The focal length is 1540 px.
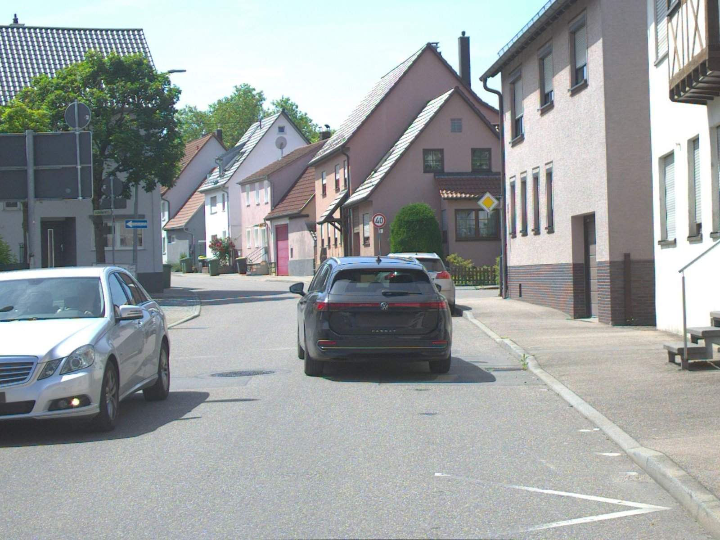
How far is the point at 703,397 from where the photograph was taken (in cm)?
1496

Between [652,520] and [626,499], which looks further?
[626,499]

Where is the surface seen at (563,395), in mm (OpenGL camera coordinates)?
(2168, -1330, -16374)

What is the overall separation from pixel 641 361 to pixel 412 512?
35.2ft

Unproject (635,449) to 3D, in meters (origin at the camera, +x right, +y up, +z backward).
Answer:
(2.11, -1.37, -11.82)

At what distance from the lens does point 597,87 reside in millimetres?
30744

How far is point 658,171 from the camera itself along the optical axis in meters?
28.9

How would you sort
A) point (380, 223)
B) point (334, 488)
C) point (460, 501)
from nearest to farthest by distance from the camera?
point (460, 501)
point (334, 488)
point (380, 223)

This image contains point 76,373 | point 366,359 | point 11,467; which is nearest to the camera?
point 11,467

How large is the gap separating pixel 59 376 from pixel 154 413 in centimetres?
211

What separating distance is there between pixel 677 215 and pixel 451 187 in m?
40.8

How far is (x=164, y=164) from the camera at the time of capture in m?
50.6

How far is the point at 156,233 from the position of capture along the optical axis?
55.8 meters

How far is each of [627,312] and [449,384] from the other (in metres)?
11.9

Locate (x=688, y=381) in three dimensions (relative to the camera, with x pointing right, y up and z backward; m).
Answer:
(3.53, -1.19, -16.50)

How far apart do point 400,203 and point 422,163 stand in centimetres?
198

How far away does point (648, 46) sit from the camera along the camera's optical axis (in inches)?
1139

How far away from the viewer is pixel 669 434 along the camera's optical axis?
12253mm

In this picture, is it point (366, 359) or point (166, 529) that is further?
point (366, 359)

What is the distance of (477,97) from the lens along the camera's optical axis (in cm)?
6598

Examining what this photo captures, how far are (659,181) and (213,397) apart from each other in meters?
14.5

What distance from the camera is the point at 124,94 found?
5030cm

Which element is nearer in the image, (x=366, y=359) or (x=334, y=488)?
(x=334, y=488)
